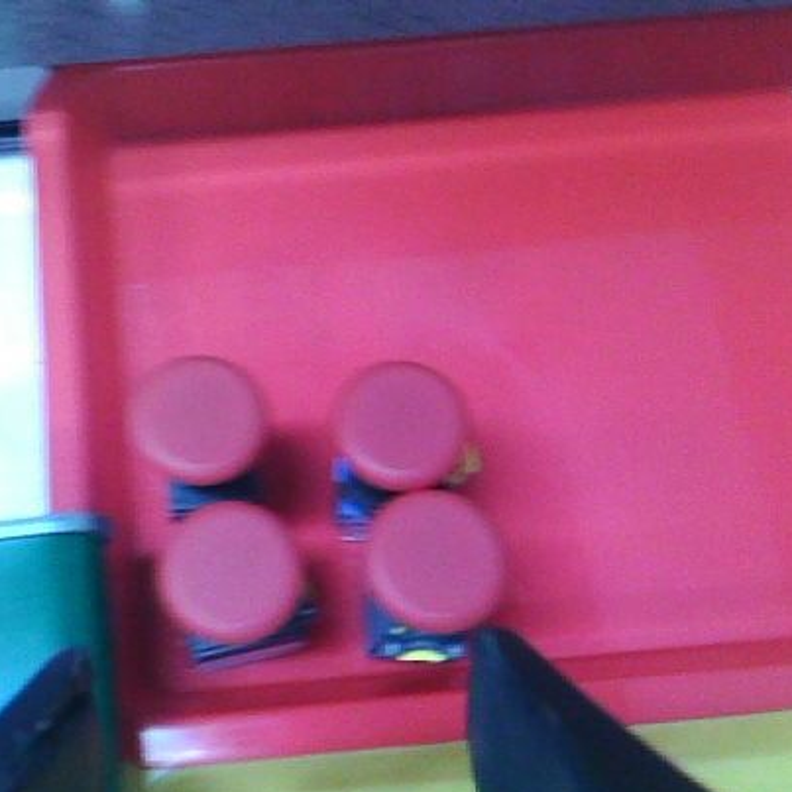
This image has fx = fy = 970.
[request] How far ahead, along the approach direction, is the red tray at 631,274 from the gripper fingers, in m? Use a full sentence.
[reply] Projected onto the approach axis, the distance from the fingertips to the red tray at 631,274 comes to 0.272 m.
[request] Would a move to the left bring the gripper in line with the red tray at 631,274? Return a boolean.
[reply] false
